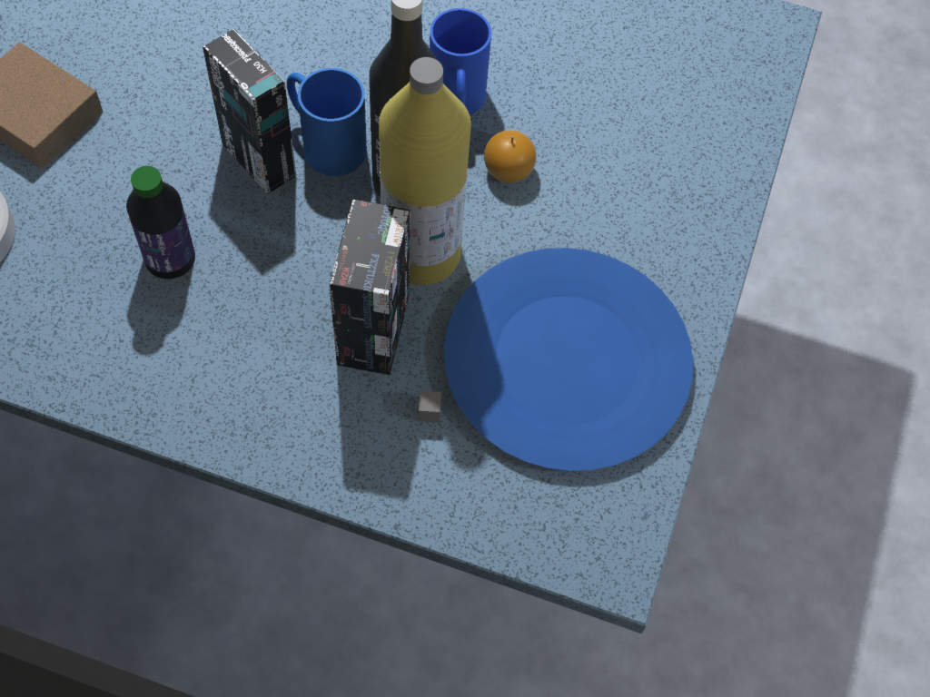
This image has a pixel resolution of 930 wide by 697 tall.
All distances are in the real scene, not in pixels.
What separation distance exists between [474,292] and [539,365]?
10.8 cm

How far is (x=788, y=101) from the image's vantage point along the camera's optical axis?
1.570 meters

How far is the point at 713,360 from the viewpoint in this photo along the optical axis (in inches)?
55.25

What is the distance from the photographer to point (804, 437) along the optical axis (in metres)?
2.044

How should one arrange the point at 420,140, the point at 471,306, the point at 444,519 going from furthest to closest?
the point at 471,306, the point at 444,519, the point at 420,140

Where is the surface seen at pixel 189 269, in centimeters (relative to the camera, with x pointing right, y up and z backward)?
(-30.2, 8.6, -142.6)

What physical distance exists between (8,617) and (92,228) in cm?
70.5

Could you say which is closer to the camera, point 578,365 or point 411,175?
point 411,175

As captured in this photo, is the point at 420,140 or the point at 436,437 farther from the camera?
the point at 436,437

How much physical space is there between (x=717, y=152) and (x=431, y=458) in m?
0.515

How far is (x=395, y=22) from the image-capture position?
4.080 ft

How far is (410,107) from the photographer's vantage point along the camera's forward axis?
119.8 cm

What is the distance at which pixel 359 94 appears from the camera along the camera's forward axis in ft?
4.733

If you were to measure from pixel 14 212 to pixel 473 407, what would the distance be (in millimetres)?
562

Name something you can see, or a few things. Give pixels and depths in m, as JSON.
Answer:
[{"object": "box", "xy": [251, 110], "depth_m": 1.348}]

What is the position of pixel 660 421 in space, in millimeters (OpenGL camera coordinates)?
(203, -76, -1352)

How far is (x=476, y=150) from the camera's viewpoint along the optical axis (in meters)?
1.517

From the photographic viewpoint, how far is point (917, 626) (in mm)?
1912
